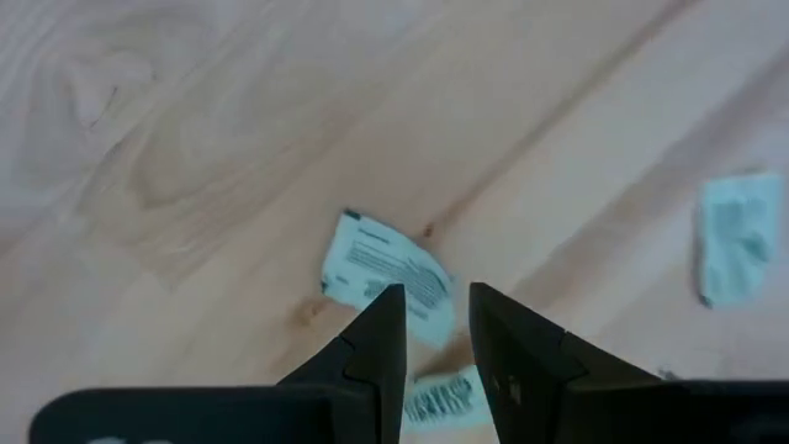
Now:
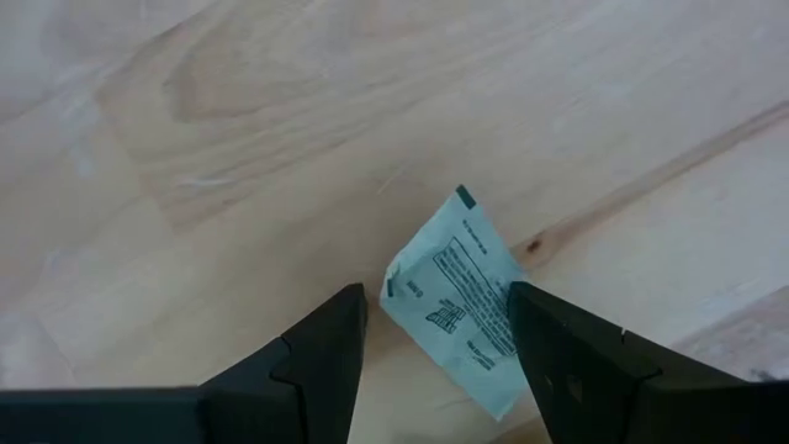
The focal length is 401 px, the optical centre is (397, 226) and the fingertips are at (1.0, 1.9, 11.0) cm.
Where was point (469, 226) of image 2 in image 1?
[366, 231]
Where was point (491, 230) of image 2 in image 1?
[388, 229]
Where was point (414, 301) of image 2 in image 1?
[346, 287]
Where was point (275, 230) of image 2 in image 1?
[242, 267]
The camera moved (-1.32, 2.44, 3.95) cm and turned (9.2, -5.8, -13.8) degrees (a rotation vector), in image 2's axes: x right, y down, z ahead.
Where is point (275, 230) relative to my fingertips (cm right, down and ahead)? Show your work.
In image 1: (242, 267)
Lens distortion: small
Corrected for the turn = (242, 267) rotated by (-9.2, 5.8, 13.8) degrees = (271, 297)
Disparity in y = 297 - 230 = 67 px
Pixels from centre = 297 - 226 = 71 px
Depth = (focal length * move down - pixels from centre * move ahead) / disparity = (401 * 2.44 - 71 * 3.95) / 67 = (978.44 - 280.45) / 67 = 697.99 / 67 = 10.4 cm
Right of the camera = (x - centre x) * depth / focal length = (275 - 397) * 10.4 / 401 = -3.2 cm
Down from the camera = (y - centre y) * depth / focal length = (230 - 226) * 10.4 / 401 = 0.1 cm
From the fingertips = (right, down, depth) - fingertips = (-3.2, 0.1, 10.4) - (1.0, 1.9, 11.0) = (-4.2, -1.8, -0.6) cm
Between the fingers? no
